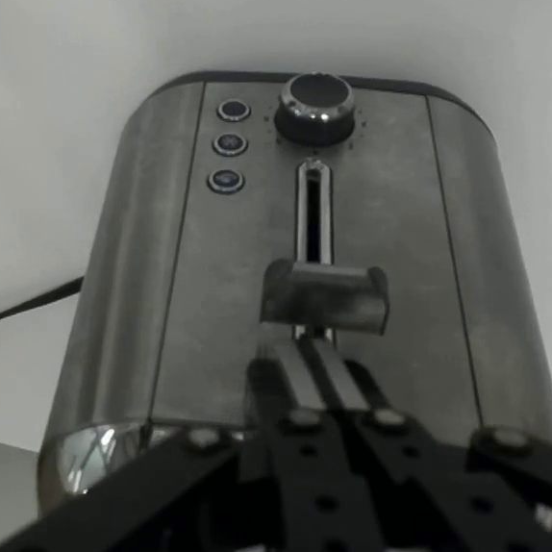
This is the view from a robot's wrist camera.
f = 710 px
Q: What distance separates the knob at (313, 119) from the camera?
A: 24.1 cm
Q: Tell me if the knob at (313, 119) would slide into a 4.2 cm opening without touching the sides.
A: Yes
